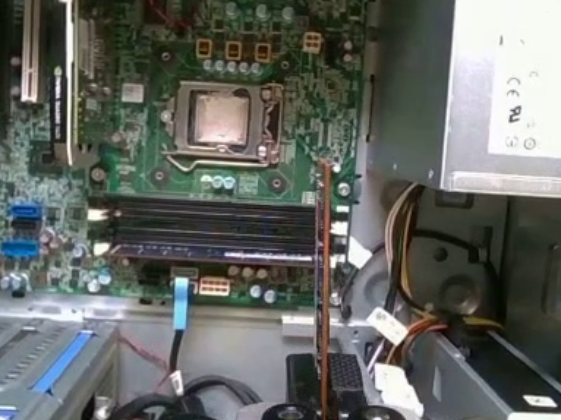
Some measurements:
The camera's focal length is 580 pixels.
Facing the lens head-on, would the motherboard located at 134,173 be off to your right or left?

right

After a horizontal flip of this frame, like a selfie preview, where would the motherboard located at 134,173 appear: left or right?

right

